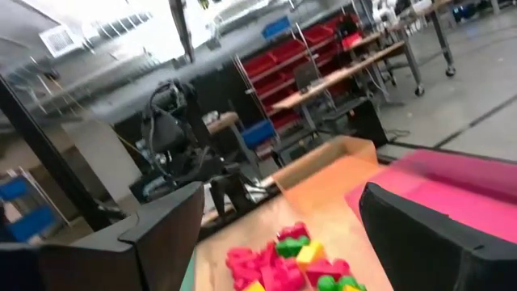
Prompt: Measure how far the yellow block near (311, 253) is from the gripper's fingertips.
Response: 392 mm

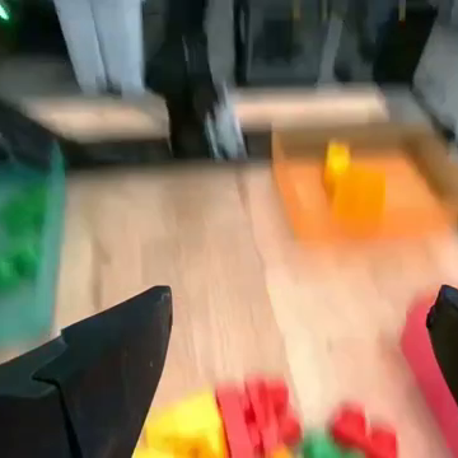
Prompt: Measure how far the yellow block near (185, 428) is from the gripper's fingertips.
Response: 296 mm

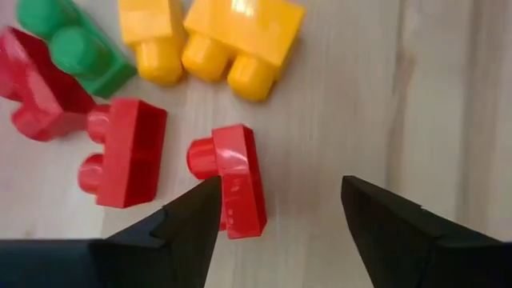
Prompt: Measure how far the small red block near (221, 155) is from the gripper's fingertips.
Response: 47 mm

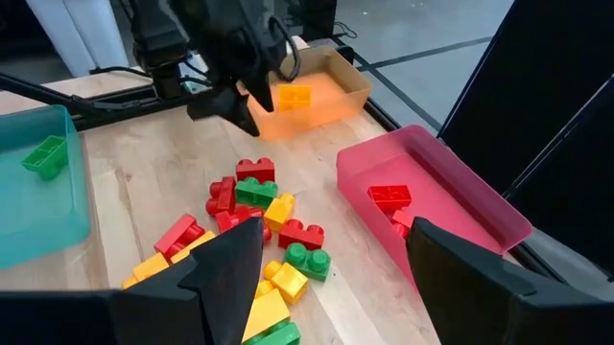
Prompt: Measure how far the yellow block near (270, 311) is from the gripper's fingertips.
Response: 303 mm

